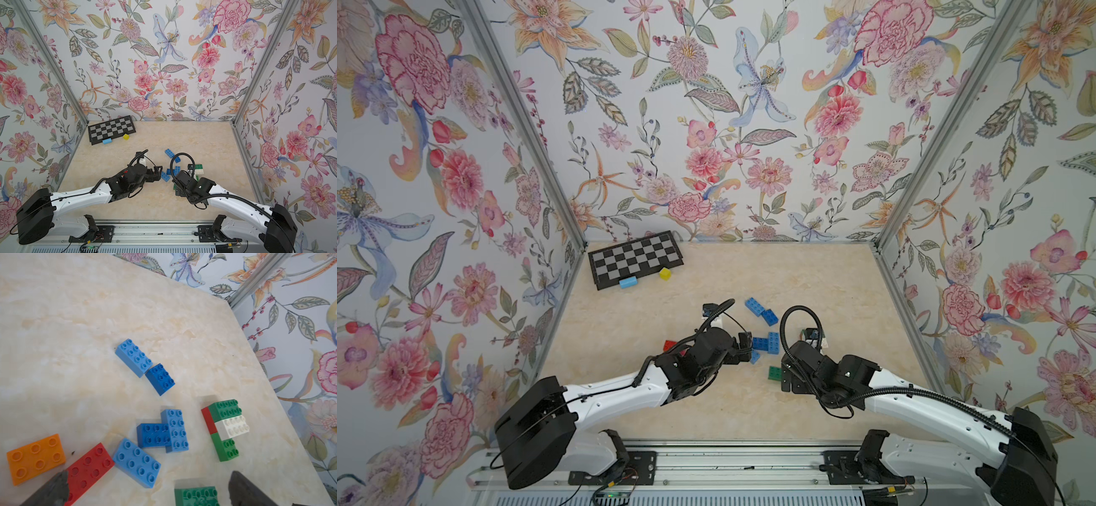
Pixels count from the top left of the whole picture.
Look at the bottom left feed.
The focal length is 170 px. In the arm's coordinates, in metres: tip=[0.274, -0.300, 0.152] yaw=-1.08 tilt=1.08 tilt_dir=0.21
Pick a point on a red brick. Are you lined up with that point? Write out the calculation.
Red brick: at (88, 474)
Where the gripper would land if it went straight down: (97, 488)
Gap right in the image ≈ -0.015 m
Gap up in the image ≈ 0.012 m
Image right, in the arm's axes = (cos(yaw), sin(yaw)) = (cos(-1.08), sin(-1.08)) = (0.471, -0.882)
Image up, in the arm's axes = (-sin(yaw), cos(yaw)) = (0.882, 0.471)
Move = gap right × image right + gap up × image up = -0.015 × (0.471, -0.882) + 0.012 × (0.882, 0.471) = (0.004, 0.019) m
New position = tip + move = (0.274, -0.300) + (0.004, 0.019) = (0.278, -0.281) m
Length of the move = √(0.004² + 0.019²) = 0.019 m
Lined up (within 0.02 m)? 0.019 < 0.02, so yes
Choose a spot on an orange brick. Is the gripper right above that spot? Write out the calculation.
Orange brick: at (36, 458)
Where the gripper would land if it went straight down: (97, 488)
Gap right in the image ≈ -0.069 m
Gap up in the image ≈ 0.023 m
Image right, in the arm's axes = (cos(yaw), sin(yaw)) = (cos(-1.08), sin(-1.08)) = (0.471, -0.882)
Image up, in the arm's axes = (-sin(yaw), cos(yaw)) = (0.882, 0.471)
Move = gap right × image right + gap up × image up = -0.069 × (0.471, -0.882) + 0.023 × (0.882, 0.471) = (-0.012, 0.072) m
New position = tip + move = (0.274, -0.300) + (-0.012, 0.072) = (0.262, -0.228) m
Length of the move = √((-0.012)² + 0.072²) = 0.073 m
Lined up (within 0.02 m)? 0.073 ≥ 0.02, so no
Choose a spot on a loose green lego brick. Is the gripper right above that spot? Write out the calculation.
Loose green lego brick: at (197, 502)
Where the gripper would land if it went straight down: (97, 488)
Gap right in the image ≈ 0.133 m
Gap up in the image ≈ -0.014 m
Image right, in the arm's axes = (cos(yaw), sin(yaw)) = (cos(-1.08), sin(-1.08)) = (0.471, -0.882)
Image up, in the arm's axes = (-sin(yaw), cos(yaw)) = (0.882, 0.471)
Move = gap right × image right + gap up × image up = 0.133 × (0.471, -0.882) + (-0.014) × (0.882, 0.471) = (0.050, -0.124) m
New position = tip + move = (0.274, -0.300) + (0.050, -0.124) = (0.324, -0.424) m
Length of the move = √(0.050² + (-0.124)²) = 0.134 m
Lined up (within 0.02 m)? 0.134 ≥ 0.02, so no
